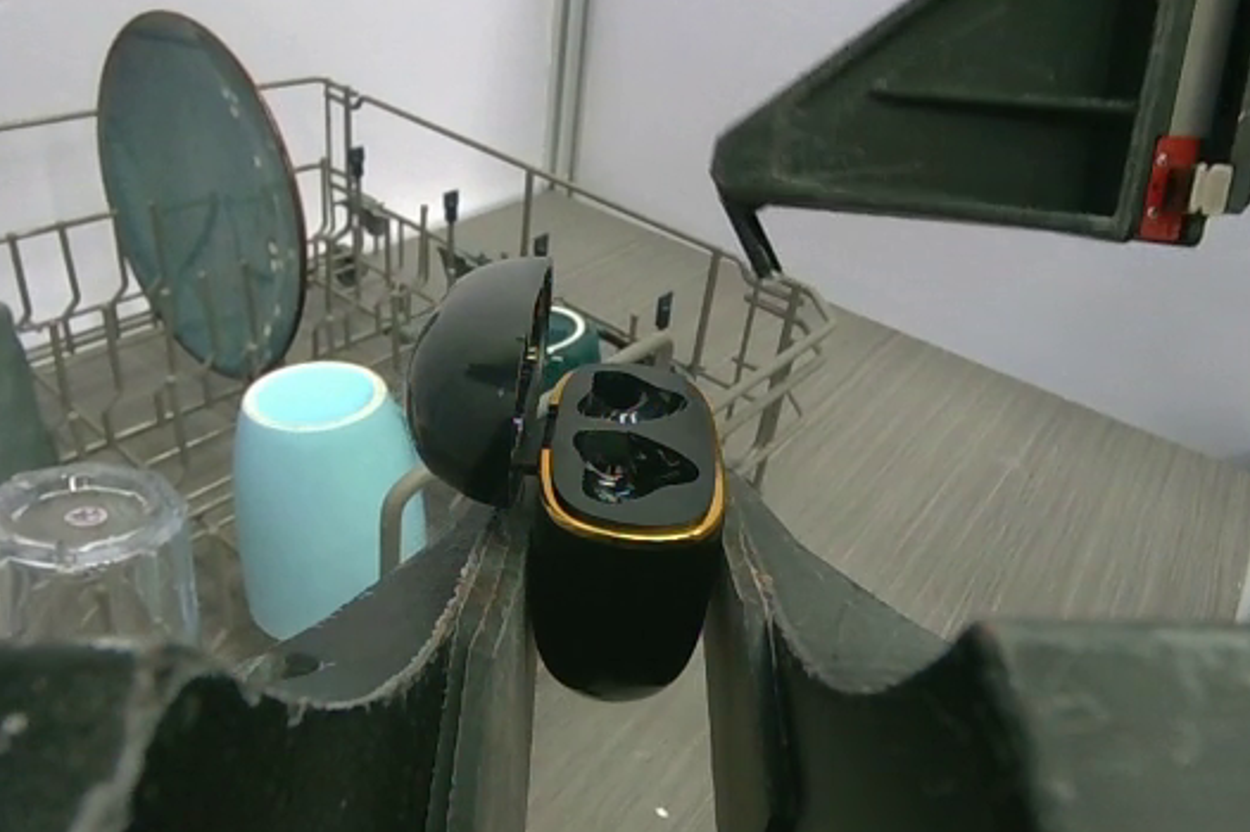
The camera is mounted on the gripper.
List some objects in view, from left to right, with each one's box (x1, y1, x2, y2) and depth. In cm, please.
- dark green plate: [97, 12, 307, 378], 52.1 cm
- light blue cup: [235, 361, 425, 639], 36.0 cm

